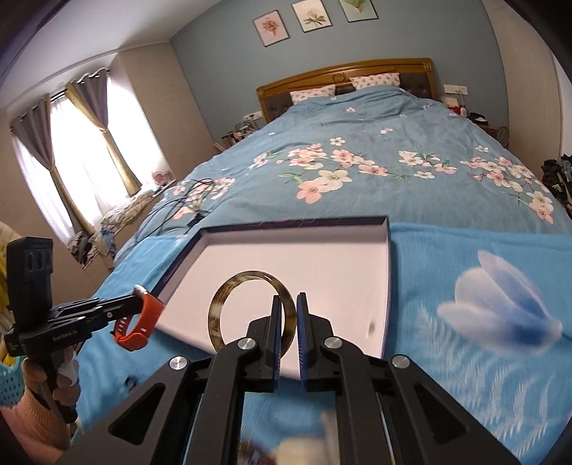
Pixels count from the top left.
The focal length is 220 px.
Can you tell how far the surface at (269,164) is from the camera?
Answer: Around 27.5 in
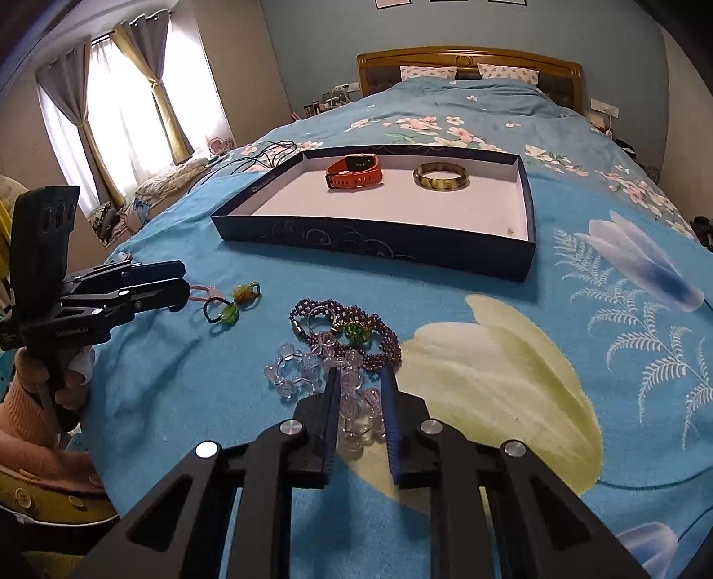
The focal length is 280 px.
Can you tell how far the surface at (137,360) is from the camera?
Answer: Around 6.8 in
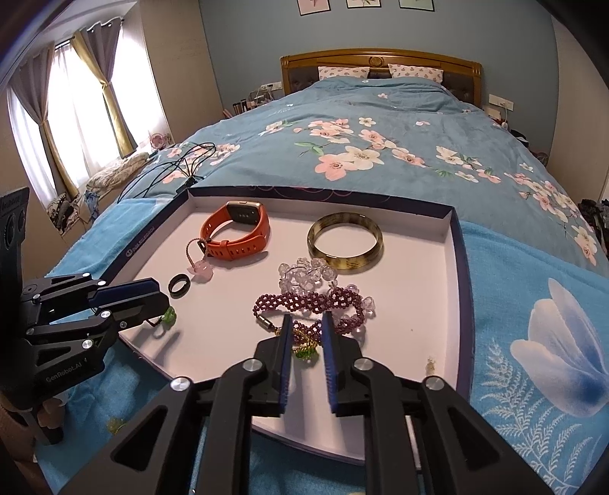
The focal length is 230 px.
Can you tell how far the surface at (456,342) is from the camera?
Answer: Around 4.3 in
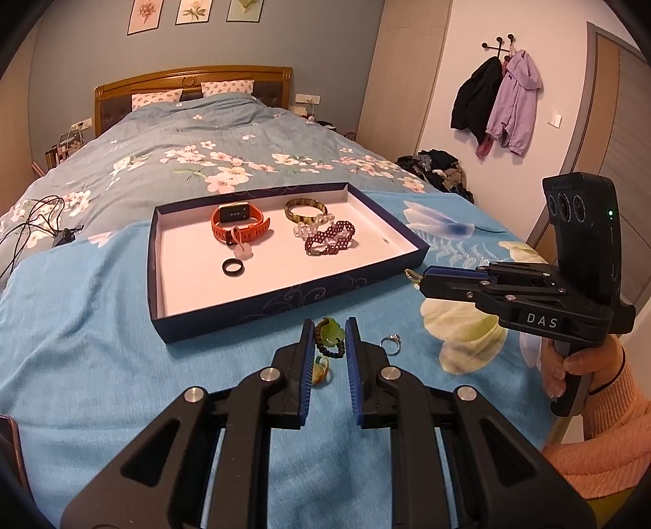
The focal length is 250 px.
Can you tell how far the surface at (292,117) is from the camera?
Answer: Around 59.7 in
